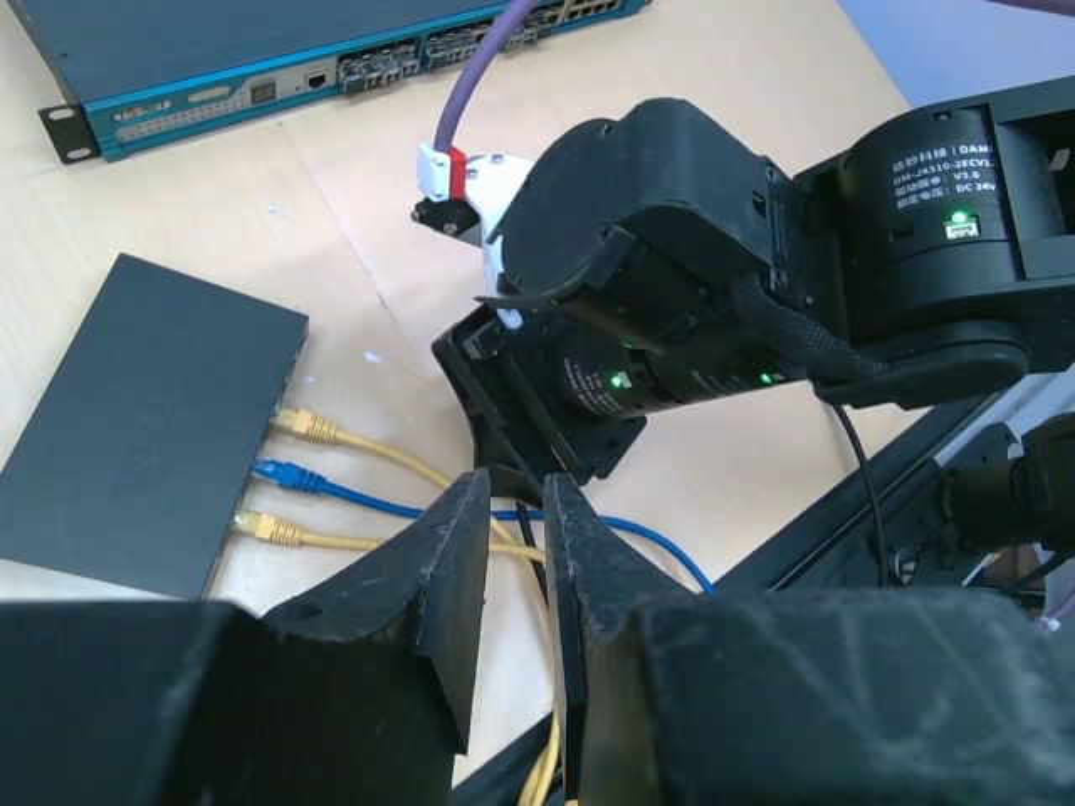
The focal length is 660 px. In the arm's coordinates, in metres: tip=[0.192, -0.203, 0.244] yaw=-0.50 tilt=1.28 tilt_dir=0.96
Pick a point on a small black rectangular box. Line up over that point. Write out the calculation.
Small black rectangular box: at (128, 465)
Going straight down, the gripper lands at: (390, 590)
Gap right in the picture ≈ -0.131 m
Gap up in the picture ≈ 0.050 m
Picture right, in the arm's axes = (cos(yaw), sin(yaw)) = (cos(-0.50), sin(-0.50)) = (0.878, -0.479)
Picture up, in the arm's axes = (-sin(yaw), cos(yaw)) = (0.479, 0.878)
Move = gap right × picture right + gap up × picture up = -0.131 × (0.878, -0.479) + 0.050 × (0.479, 0.878) = (-0.091, 0.107) m
Goal = tip + move = (0.192, -0.203) + (-0.091, 0.107) = (0.101, -0.096) m
Length of the move = √((-0.091)² + 0.107²) = 0.140 m
Lined up to begin with (within 0.02 m)? 0.140 ≥ 0.02, so no
